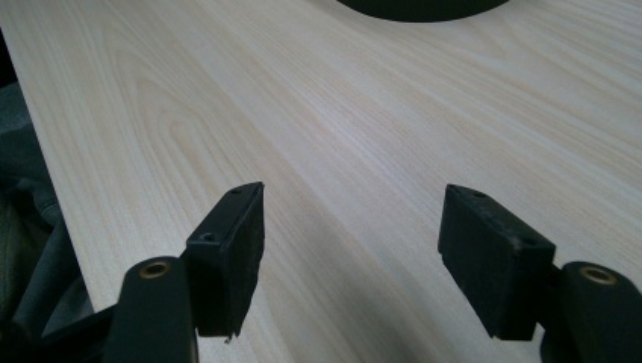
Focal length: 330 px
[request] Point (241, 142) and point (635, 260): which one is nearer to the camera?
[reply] Closer: point (635, 260)
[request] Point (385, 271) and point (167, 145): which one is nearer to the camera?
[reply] Closer: point (385, 271)
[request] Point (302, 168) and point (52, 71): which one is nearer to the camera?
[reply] Closer: point (302, 168)
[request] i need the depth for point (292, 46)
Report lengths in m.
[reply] Looks like 0.211 m.
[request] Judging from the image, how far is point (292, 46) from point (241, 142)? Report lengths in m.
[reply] I'd say 0.079 m.
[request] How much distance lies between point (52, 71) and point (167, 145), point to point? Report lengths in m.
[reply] It's about 0.131 m.
